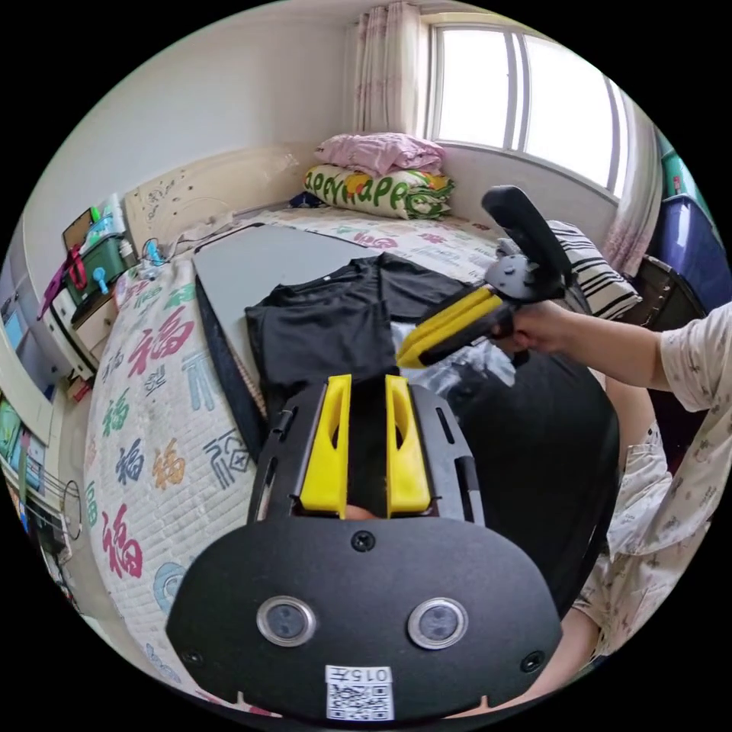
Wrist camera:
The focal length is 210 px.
Q1. How far off is the surface at 363,304 from whoever took this picture?
A1. 0.49 m

Q2. quick q: the surface at 350,342 under 0.2 m from the cam?
A2. Nope

Q3. Report the point-to-point distance between the surface at 346,353 and the surface at 363,304.
A3. 0.16 m

Q4. Say the depth of the surface at 496,509.
A4. 0.22 m

Q5. Between the surface at 540,498 and the surface at 204,290, which is nearer the lens?
A5. The surface at 540,498

Q6. How far do you reckon the surface at 329,224 is from the surface at 496,509?
A6. 1.47 m

